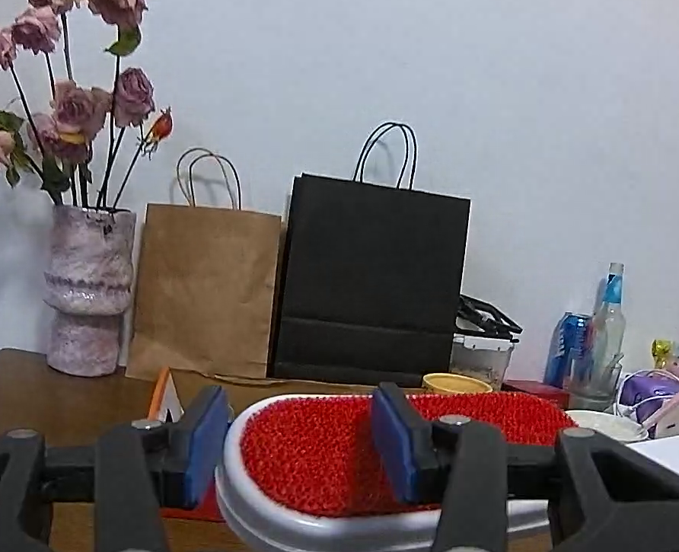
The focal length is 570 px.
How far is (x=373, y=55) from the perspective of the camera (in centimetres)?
88.7

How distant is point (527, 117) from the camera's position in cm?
94.0

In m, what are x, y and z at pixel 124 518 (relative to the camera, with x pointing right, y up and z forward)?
(-0.029, -0.033, 0.068)

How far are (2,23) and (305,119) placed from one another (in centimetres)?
56.0

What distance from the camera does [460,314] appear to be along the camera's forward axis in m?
0.861

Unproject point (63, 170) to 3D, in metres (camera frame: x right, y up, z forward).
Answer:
(-0.384, 0.147, 0.717)

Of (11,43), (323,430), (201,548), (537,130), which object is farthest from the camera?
(537,130)

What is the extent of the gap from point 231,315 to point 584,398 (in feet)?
1.899

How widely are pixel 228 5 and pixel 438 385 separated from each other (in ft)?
2.197

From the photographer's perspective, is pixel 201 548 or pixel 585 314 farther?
pixel 585 314

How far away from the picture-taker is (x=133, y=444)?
0.093m

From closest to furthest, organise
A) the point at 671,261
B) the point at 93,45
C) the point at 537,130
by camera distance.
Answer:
1. the point at 93,45
2. the point at 537,130
3. the point at 671,261

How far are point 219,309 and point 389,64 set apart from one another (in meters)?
0.481

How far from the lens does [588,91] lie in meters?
0.955

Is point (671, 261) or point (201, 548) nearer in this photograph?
point (201, 548)

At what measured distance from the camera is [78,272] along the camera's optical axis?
726 mm

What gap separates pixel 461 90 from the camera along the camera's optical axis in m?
0.917

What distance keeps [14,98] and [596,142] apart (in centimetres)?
103.4

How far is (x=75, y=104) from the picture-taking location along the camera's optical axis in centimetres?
61.7

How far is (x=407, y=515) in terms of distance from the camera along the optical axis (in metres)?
0.138

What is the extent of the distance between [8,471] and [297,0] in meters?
0.919

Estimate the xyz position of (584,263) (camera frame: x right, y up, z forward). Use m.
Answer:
(0.457, 0.020, 0.988)

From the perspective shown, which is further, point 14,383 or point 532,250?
point 532,250
